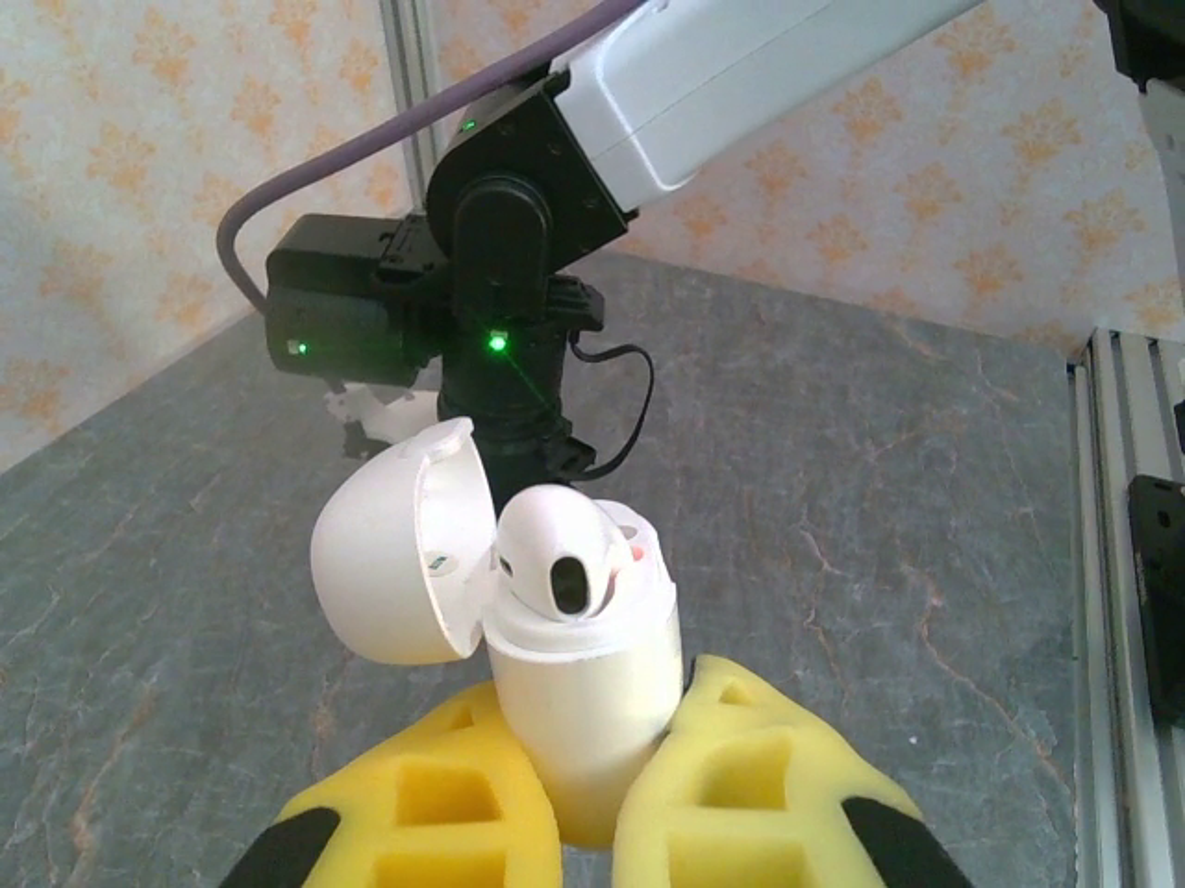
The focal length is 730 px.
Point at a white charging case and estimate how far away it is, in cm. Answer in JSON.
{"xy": [578, 685], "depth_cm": 6.8}
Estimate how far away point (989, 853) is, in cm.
33.4
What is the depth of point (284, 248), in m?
0.292
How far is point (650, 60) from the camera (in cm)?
23.2
